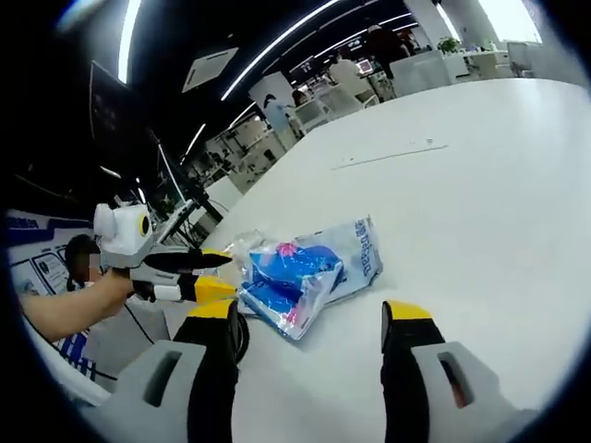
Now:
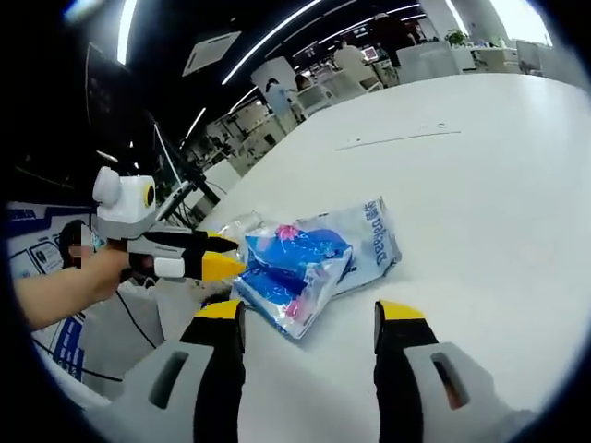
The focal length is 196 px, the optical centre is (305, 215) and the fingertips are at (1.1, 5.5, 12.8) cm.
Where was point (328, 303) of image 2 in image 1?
[322, 310]
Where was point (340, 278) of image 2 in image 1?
[332, 287]
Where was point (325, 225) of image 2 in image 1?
[320, 242]
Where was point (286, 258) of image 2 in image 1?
[286, 272]
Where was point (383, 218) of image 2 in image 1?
[370, 234]
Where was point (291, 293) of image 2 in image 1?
[291, 301]
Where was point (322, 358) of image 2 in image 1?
[318, 357]
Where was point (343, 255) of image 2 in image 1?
[334, 268]
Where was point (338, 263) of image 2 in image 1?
[329, 275]
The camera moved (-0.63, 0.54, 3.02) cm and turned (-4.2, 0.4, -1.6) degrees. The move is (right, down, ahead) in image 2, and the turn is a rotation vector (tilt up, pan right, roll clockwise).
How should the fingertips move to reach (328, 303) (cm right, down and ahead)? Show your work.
Same point in image 1: (322, 310)
Lens distortion: too large to triangulate
Depth ≈ 17.8 cm
Right of the camera ≈ 2.3 cm
Down from the camera ≈ 8.7 cm
Offset = (right, down, depth) - fingertips = (2.3, 8.7, 17.8) - (1.1, 5.5, 12.8) = (1.2, 3.2, 5.0) cm
Would the fingertips close on that exact spot? no
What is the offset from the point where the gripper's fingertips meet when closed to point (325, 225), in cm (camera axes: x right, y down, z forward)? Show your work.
Same point in image 1: (320, 242)
Lens distortion: small
With the camera's turn undone = (320, 242) rotated by (4.2, -0.4, 1.6) degrees = (318, 228)
Shift in x = 318 - 325 = -7 px, too small to triangulate
Depth ≈ 24.6 cm
Right of the camera = (x - centre x) × depth / focal length = (325 - 305) × 24.6 / 196 = 2.5 cm
Down from the camera = (y - centre y) × depth / focal length = (225 - 215) × 24.6 / 196 = 1.3 cm
Offset = (right, down, depth) - fingertips = (2.5, 1.3, 24.6) - (1.1, 5.5, 12.8) = (1.4, -4.2, 11.8) cm
Would the fingertips close on that exact spot? no
